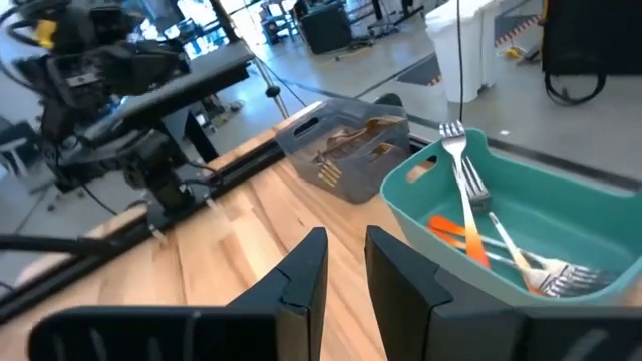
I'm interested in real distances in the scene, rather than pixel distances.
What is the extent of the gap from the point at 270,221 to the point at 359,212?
14.4 centimetres

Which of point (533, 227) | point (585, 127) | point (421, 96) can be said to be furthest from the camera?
point (421, 96)

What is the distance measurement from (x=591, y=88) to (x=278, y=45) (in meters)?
4.39

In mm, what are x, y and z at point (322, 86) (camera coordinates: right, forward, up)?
(45, 3673, 1079)

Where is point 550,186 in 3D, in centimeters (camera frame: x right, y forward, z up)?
(22.7, 31.6, -0.4)

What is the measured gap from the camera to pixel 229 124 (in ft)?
12.12

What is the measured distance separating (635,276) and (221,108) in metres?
4.30

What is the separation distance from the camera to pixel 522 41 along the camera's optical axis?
8.836ft

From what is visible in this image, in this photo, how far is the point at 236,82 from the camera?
1.00 meters

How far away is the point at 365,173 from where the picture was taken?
1.392ft

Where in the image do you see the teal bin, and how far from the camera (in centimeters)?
(421, 205), 38.0 centimeters

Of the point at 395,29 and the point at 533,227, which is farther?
the point at 395,29

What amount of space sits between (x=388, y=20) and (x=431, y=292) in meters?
4.94

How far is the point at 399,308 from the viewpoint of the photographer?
3.02 inches

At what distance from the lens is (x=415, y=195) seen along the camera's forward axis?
0.37m

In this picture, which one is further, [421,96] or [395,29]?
[395,29]

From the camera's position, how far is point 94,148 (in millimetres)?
611

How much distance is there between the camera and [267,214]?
1.713 ft
